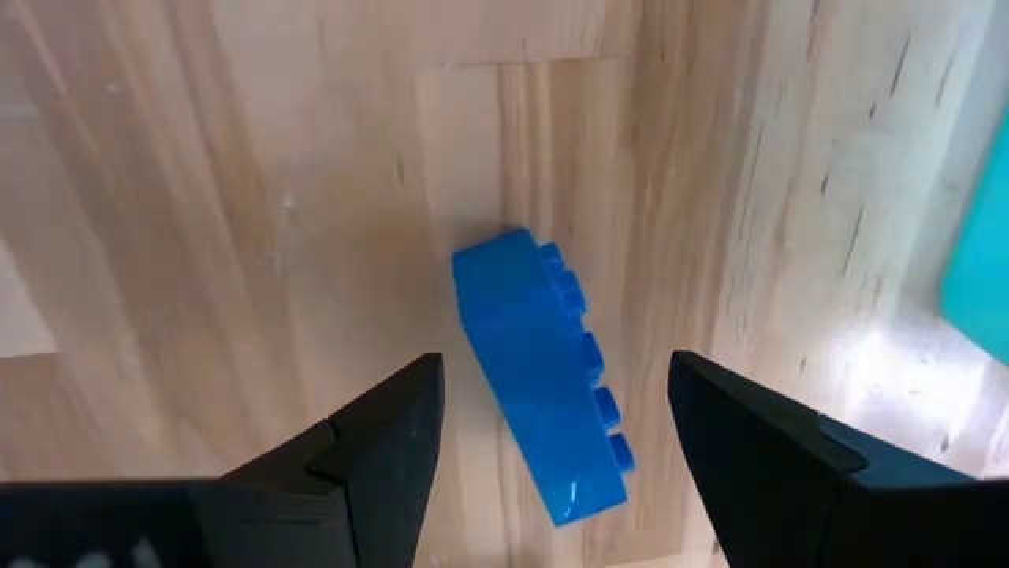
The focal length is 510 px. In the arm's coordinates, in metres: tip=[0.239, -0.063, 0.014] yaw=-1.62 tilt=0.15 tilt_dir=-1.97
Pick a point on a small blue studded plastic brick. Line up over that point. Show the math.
Small blue studded plastic brick: at (541, 376)
Where the gripper would land: (564, 371)
Gap right in the picture ≈ -0.006 m
Gap up in the picture ≈ 0.003 m
Picture right, in the arm's axes = (cos(yaw), sin(yaw)) = (cos(-1.62), sin(-1.62)) = (-0.049, -0.999)
Picture up, in the arm's axes = (-sin(yaw), cos(yaw)) = (0.999, -0.049)
Move = gap right * picture right + gap up * picture up = -0.006 * (-0.049, -0.999) + 0.003 * (0.999, -0.049) = (0.003, 0.006) m
New position = tip + move = (0.239, -0.063) + (0.003, 0.006) = (0.242, -0.057) m
Length of the move = sqrt(0.003^2 + 0.006^2) = 0.007 m
Lined up before the move (within 0.02 m)? 0.007 < 0.02, so yes
